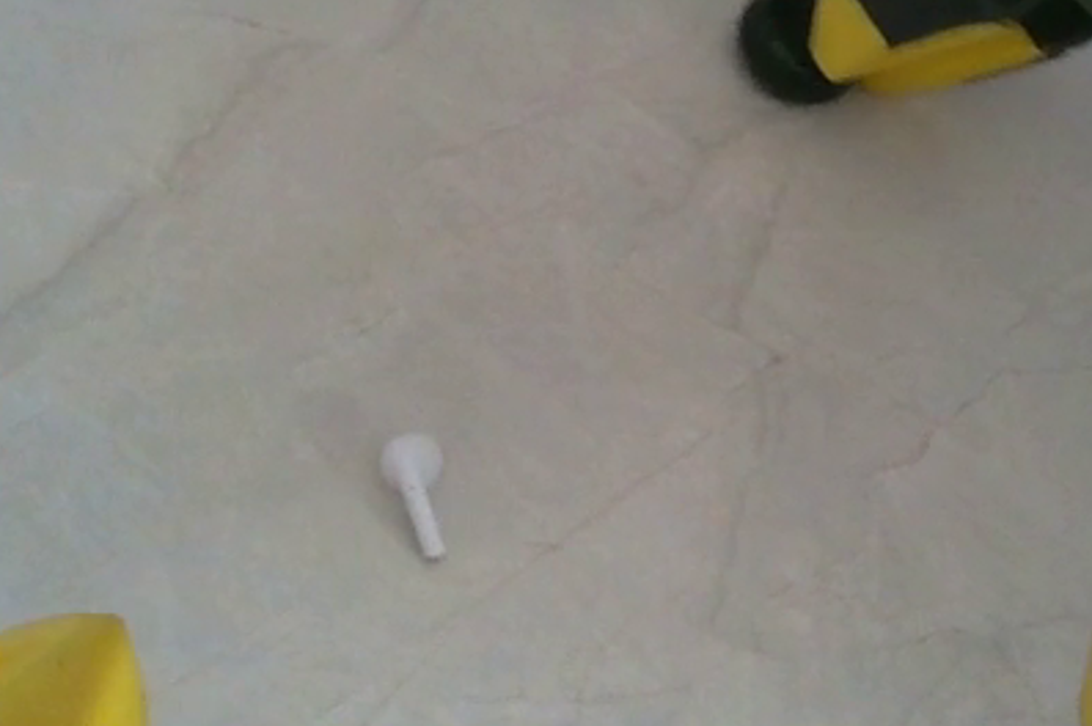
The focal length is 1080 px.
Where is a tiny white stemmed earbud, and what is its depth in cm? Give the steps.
Location: (411, 496)
Opposite edges: (410, 433), (413, 534)
Size in pixels = sqrt((413 - 410)**2 + (534 - 433)**2) = 101 px
True size ~ 2.6 cm
Depth = focal length * true size / size in pixels = 1080 * 2.6 / 101 = 27.8 cm
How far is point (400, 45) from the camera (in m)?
0.363
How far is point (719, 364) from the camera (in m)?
0.335
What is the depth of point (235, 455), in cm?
28.0
